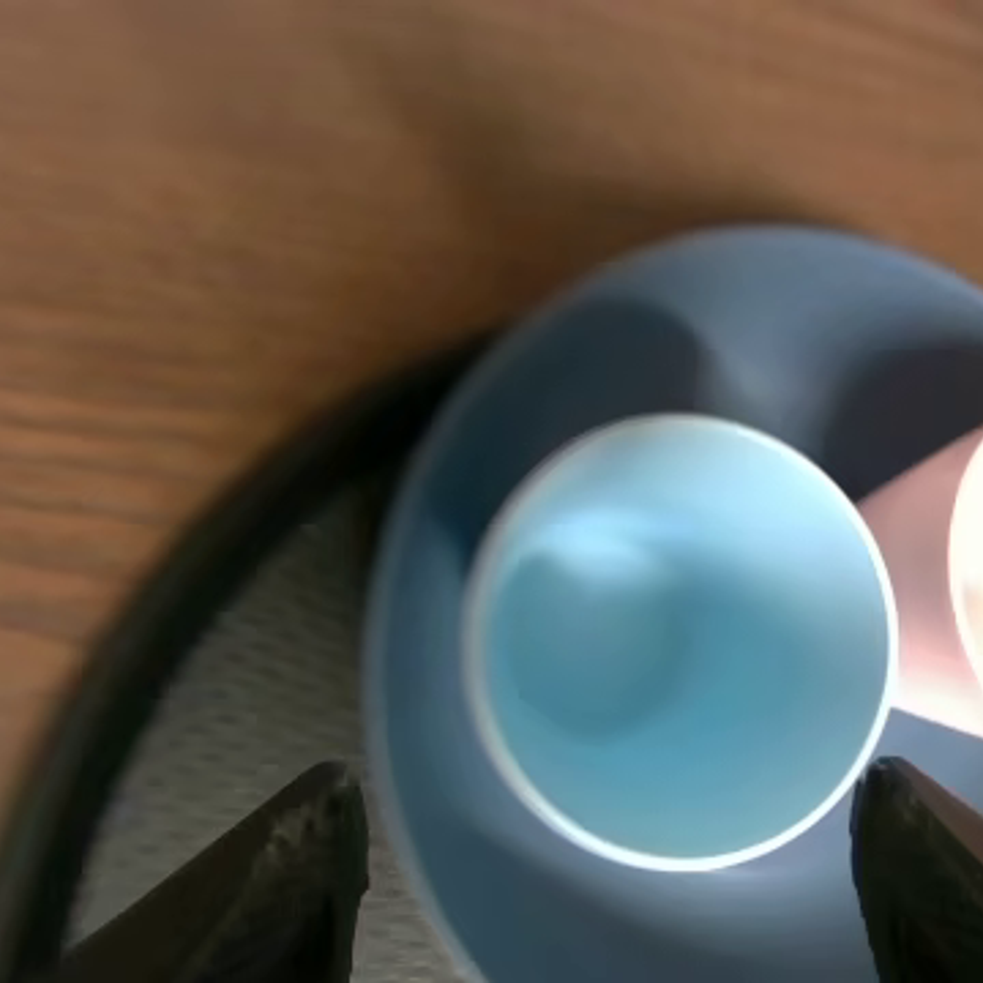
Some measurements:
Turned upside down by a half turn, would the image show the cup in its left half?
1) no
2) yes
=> 2) yes
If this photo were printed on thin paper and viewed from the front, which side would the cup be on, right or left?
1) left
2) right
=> 2) right
